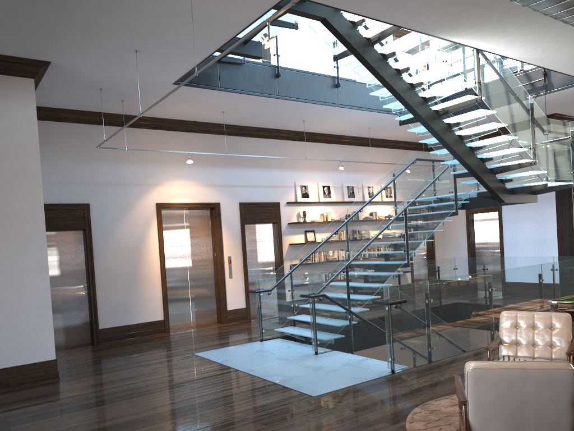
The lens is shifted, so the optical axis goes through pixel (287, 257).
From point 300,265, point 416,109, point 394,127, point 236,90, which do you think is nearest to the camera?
point 416,109

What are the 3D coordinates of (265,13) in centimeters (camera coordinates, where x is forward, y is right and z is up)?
(576, -25, 283)

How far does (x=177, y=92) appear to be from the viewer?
27.8 feet

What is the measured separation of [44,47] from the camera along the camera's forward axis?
633 centimetres

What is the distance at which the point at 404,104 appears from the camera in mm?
7673

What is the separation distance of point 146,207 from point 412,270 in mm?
5956

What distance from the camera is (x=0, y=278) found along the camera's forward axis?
6614mm

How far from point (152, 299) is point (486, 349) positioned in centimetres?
706

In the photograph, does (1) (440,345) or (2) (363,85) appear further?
(2) (363,85)

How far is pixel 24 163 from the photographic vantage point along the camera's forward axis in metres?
6.79

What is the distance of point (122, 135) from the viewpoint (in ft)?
32.2

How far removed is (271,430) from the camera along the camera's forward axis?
15.2 feet

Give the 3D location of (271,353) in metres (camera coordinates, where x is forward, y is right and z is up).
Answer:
(7.82, -0.24, -1.51)

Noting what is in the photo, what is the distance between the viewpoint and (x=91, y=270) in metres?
9.44

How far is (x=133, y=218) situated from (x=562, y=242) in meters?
10.0

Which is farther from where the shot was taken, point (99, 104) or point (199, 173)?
point (199, 173)

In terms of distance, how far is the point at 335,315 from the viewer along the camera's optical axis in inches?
307

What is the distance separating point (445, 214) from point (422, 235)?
803mm

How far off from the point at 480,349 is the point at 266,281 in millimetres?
3706

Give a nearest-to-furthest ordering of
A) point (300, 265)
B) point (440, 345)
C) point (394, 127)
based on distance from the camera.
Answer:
point (440, 345)
point (300, 265)
point (394, 127)

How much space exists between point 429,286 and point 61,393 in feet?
16.3

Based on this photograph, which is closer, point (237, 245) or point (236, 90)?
point (236, 90)

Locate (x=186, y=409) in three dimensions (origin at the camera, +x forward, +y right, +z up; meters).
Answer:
(5.35, -1.08, -1.63)
